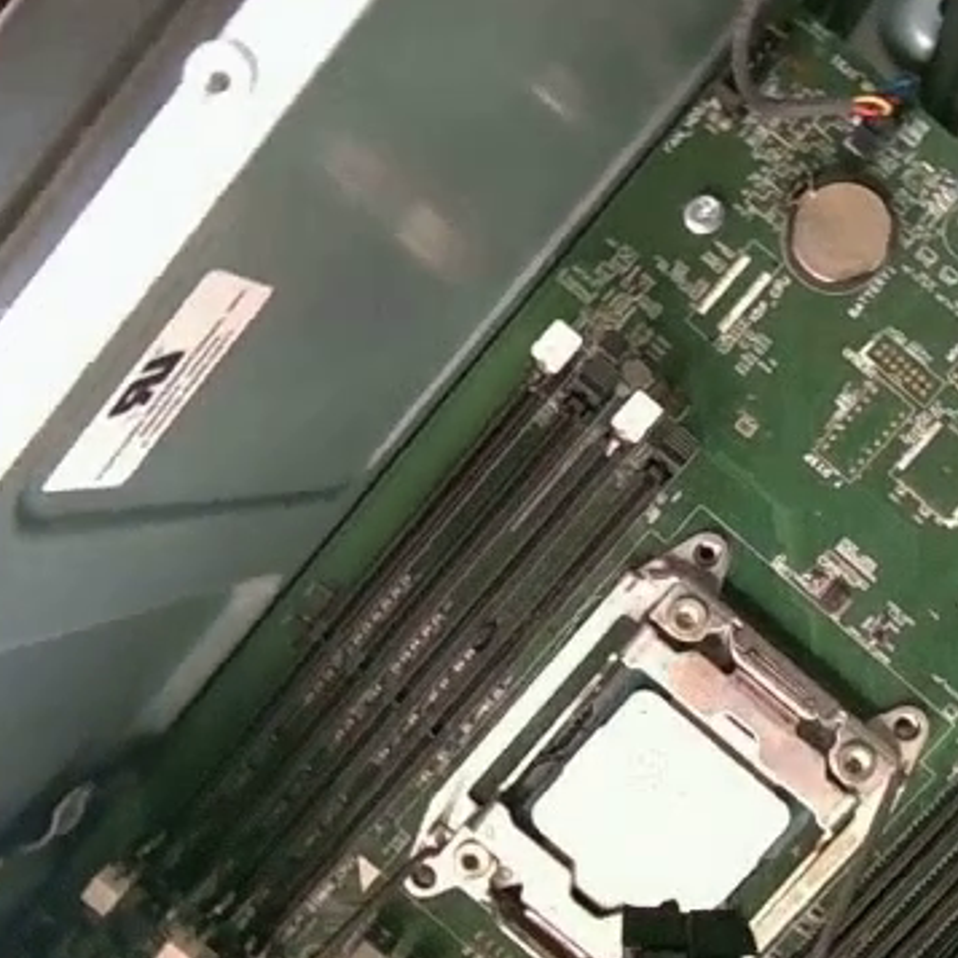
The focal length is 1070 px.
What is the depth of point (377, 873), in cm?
23.8
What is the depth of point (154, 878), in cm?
23.2
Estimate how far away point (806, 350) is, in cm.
22.2
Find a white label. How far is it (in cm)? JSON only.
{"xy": [224, 307], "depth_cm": 11.7}
